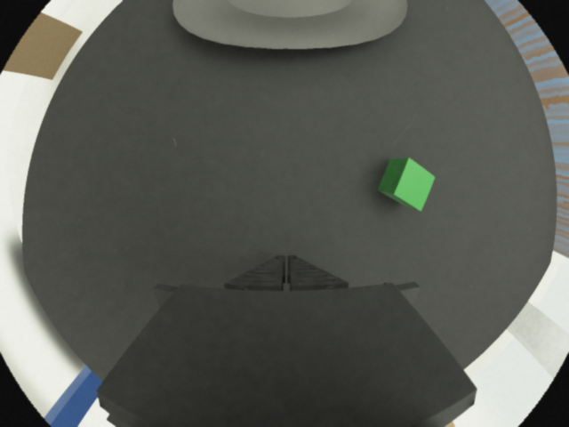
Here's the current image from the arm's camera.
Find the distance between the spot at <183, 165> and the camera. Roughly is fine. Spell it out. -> One hundred forty millimetres.
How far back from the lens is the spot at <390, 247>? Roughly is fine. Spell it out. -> One hundred forty-nine millimetres.
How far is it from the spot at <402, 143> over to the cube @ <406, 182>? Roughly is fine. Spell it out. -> Forty-three millimetres.
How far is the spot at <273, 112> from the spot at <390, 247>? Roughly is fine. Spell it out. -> One hundred forty-three millimetres.
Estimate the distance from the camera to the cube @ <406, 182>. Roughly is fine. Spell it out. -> One hundred eleven millimetres.
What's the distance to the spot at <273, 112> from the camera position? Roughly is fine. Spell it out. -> One hundred thirty millimetres.
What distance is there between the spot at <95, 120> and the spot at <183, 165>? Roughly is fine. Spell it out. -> One hundred forty-eight millimetres.
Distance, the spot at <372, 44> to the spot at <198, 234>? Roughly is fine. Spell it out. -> Two hundred twenty-one millimetres.
